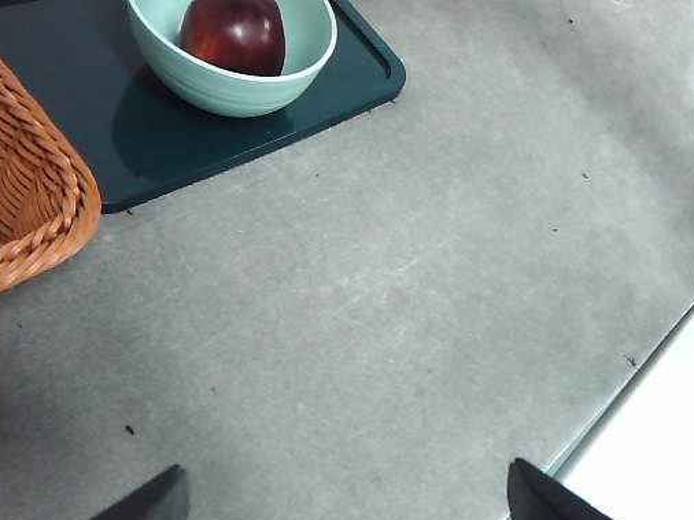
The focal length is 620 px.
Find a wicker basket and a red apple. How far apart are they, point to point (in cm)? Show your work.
Wicker basket: pixel (0, 202), depth ≈ 29.1 cm
Red apple: pixel (237, 34), depth ≈ 34.5 cm
Difference across the image ≈ 14.4 cm
Depth difference = 34.5 - 29.1 = 5.4 cm
Total distance = sqrt(difference across the image^2 + depth difference^2) = sqrt(14.4^2 + 5.4^2) = 15.4 cm
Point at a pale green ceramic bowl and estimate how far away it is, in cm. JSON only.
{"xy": [225, 92], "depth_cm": 34.6}
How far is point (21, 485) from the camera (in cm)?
26.3
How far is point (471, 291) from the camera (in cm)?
39.8
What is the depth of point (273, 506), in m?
0.295
